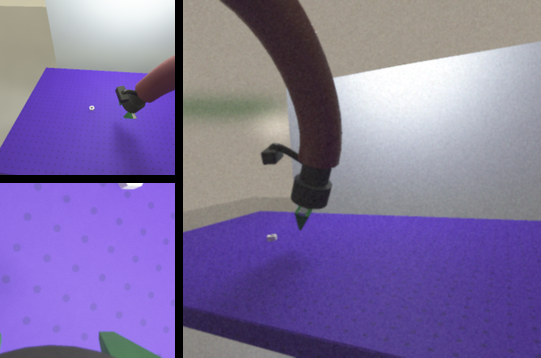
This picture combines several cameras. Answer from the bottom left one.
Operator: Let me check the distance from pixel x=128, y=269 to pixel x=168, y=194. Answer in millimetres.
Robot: About 70 mm.
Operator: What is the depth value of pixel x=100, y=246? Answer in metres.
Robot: About 0.197 m.
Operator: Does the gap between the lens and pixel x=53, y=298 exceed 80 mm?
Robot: Yep.
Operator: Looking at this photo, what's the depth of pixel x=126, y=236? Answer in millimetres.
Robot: About 206 mm.
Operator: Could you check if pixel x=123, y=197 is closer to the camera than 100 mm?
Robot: Nope.
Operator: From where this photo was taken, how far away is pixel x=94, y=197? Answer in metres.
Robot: About 0.194 m.
